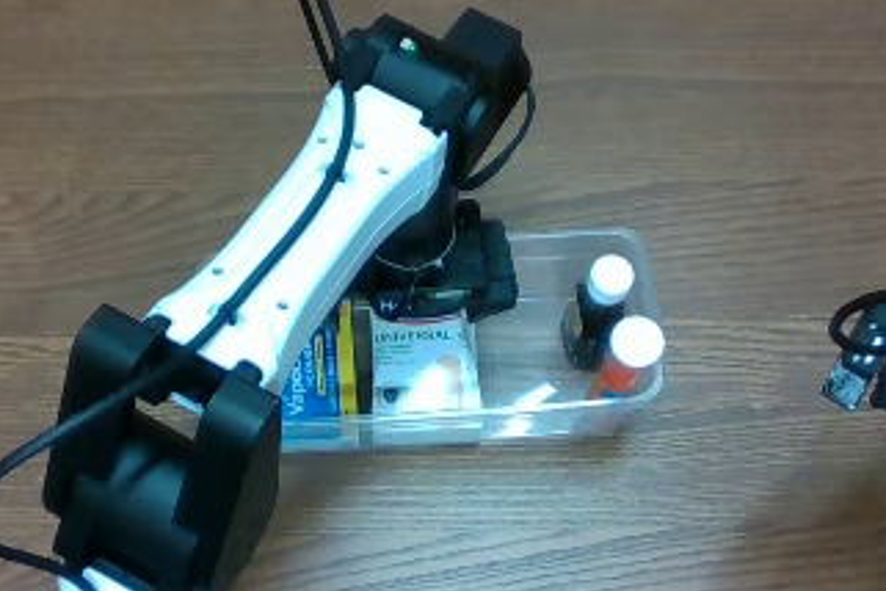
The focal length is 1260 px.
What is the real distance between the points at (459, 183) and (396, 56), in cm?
8.1
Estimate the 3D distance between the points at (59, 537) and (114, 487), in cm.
4.1
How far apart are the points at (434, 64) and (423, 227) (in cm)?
12.0
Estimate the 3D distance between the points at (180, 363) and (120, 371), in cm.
2.8
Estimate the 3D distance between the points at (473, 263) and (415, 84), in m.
0.192
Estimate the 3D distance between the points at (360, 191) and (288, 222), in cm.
3.9
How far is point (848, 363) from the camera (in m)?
0.707
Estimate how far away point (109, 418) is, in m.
0.536
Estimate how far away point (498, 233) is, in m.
0.838
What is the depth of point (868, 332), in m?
0.711
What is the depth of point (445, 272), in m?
0.792
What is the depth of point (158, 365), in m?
0.555
